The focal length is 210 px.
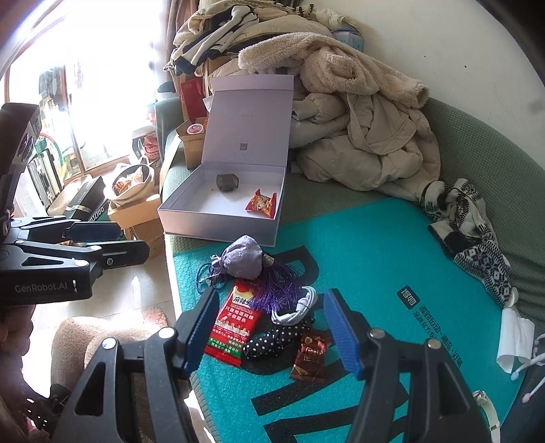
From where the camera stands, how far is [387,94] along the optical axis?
47.4cm

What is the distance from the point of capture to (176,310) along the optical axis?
0.279 metres

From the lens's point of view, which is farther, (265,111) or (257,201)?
(265,111)

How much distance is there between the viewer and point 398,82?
1.428ft

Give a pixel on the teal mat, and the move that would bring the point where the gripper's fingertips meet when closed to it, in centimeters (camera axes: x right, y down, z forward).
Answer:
[392, 239], offset (25.9, -2.8, 26.4)

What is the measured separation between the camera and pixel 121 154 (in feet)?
5.990

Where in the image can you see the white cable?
(299,309)

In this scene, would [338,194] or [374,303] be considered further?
[338,194]

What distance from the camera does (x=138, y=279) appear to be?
2.632 ft

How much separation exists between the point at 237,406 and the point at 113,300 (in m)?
0.856

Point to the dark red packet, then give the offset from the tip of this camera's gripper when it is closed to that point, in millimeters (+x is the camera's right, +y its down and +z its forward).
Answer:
[310,354], offset (47, 108, 91)

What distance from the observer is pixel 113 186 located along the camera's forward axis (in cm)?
68.1

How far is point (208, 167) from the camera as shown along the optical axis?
1.726 feet

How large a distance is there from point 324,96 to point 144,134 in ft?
4.296

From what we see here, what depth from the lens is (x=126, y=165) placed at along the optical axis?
2.514 feet

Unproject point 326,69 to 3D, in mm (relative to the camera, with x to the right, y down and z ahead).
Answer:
(149, -442, 415)

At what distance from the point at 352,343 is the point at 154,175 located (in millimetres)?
952

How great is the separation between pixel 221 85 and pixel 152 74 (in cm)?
183.5

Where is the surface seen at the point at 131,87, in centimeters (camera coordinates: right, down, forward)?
(-148.5, -157.9, 143.3)

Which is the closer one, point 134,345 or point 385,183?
point 134,345
